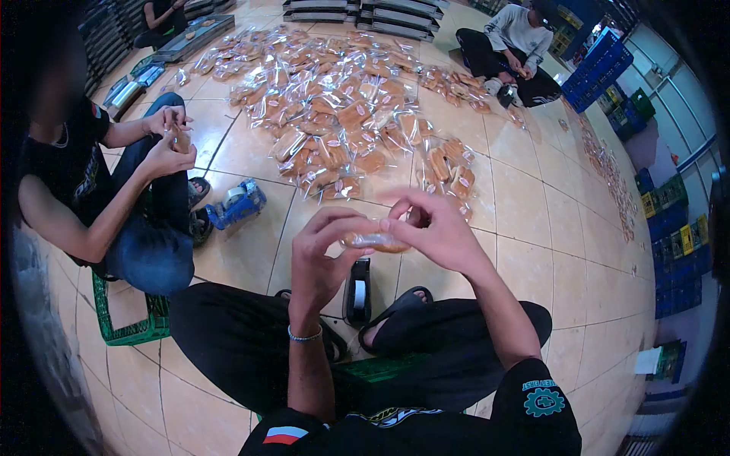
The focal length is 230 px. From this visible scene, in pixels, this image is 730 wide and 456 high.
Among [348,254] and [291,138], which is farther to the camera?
[291,138]

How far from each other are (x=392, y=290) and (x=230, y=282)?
0.532 meters

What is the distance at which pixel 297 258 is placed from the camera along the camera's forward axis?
252mm

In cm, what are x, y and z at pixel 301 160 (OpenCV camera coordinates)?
(-24.8, -22.7, 77.7)

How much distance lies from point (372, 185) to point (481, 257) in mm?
611

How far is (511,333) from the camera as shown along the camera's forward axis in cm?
26.7

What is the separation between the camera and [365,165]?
828 millimetres

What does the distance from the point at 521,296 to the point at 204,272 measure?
4.013 ft

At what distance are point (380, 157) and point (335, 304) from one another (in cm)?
54.4

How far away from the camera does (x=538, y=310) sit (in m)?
0.399

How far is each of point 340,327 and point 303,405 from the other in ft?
1.307

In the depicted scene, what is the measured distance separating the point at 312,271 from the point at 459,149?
91.3 cm

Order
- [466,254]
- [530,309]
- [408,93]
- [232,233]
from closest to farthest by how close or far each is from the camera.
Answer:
[466,254] < [530,309] < [232,233] < [408,93]

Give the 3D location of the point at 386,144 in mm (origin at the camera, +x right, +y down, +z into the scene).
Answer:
(55, -317, 880)

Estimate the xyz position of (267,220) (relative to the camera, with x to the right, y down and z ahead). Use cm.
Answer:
(-34.4, -1.4, 71.6)

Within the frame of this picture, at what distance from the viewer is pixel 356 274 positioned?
0.638 meters

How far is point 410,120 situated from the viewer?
0.898 meters

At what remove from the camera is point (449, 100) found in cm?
108.2

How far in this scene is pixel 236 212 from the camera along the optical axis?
2.164ft

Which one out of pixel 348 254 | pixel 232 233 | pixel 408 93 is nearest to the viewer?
pixel 348 254

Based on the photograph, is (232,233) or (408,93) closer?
(232,233)

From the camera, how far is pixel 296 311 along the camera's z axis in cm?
26.0

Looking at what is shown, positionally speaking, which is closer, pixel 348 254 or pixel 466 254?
pixel 466 254
